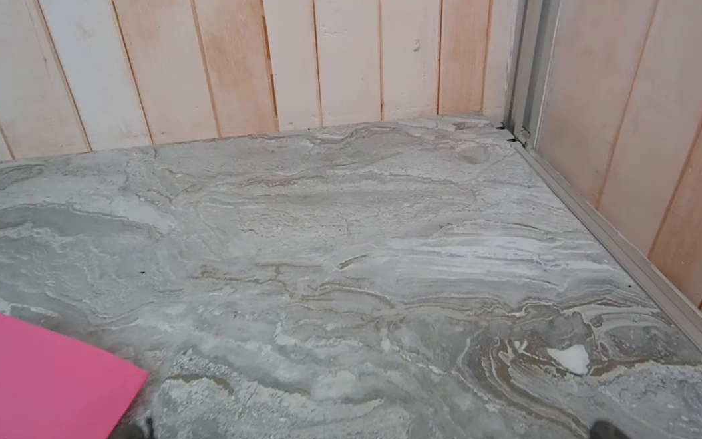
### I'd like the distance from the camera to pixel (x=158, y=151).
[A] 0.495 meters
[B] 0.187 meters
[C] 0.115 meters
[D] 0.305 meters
A

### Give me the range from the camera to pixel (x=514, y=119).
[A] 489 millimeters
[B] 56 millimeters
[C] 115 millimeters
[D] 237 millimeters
A

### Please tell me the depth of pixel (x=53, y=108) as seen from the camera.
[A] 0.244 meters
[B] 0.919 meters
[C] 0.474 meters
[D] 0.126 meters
C

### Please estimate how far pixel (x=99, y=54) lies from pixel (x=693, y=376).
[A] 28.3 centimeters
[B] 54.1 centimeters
B

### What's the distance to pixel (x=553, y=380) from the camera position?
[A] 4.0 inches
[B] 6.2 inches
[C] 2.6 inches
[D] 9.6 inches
D

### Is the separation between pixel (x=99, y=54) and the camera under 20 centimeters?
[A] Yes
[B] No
B

